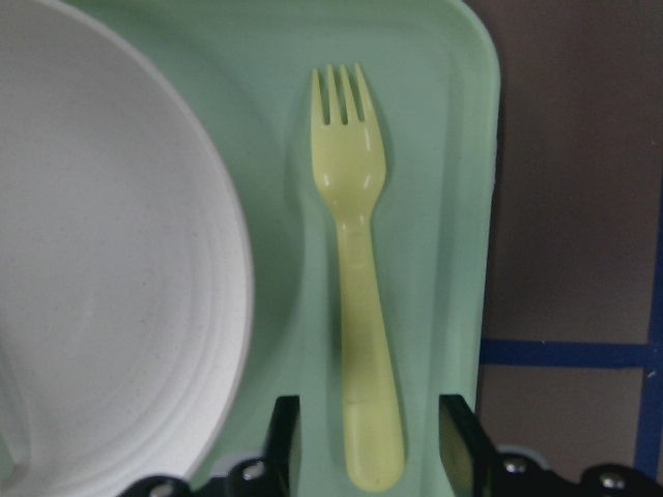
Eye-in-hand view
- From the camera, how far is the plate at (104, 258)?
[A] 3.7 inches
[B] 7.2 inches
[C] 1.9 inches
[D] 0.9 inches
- B
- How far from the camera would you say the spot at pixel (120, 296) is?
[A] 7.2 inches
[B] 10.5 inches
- A
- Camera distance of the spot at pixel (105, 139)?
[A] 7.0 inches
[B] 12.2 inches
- A
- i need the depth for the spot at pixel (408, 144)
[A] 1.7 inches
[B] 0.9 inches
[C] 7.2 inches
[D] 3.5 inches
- C
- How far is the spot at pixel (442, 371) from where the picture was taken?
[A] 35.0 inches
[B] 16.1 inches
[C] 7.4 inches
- C
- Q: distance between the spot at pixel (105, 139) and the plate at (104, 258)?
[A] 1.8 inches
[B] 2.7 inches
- A
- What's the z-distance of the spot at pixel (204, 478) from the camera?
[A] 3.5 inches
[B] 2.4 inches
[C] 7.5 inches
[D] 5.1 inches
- C
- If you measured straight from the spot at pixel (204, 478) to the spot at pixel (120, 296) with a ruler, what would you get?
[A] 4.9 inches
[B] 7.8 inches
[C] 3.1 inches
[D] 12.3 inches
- C
